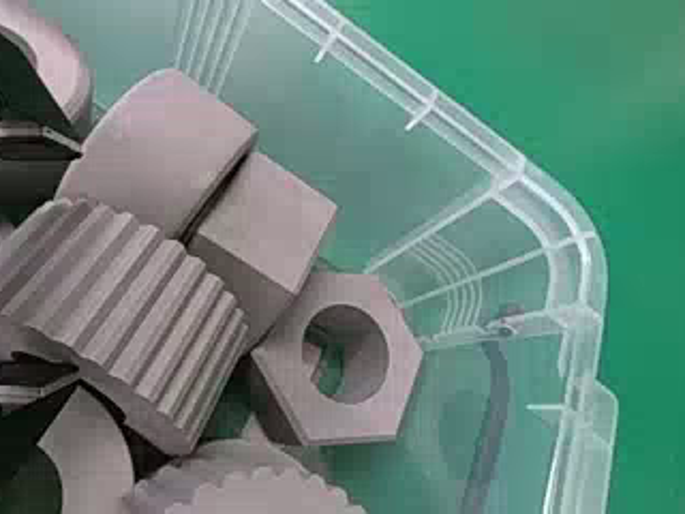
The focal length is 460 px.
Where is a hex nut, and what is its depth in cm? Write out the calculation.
Position in the image: (343, 305)
Edge pixels: (336, 275), (336, 444)
Size in pixels = 444 - 275 = 169 px
True size: about 8.3 cm
Distance from the camera = focal length * true size / size in pixels = 460 * 8.3 / 169 = 22.6 cm
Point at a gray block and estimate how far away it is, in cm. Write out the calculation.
Position in the image: (168, 144)
Edge pixels: (101, 120), (207, 199)
Size in pixels = sqrt((207 - 101)^2 + (199 - 120)^2) = 132 px
True size: about 4.9 cm
Distance from the camera = focal length * true size / size in pixels = 460 * 4.9 / 132 = 17.1 cm
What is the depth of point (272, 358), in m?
0.217
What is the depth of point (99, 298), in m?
0.147
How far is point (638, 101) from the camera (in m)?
0.535
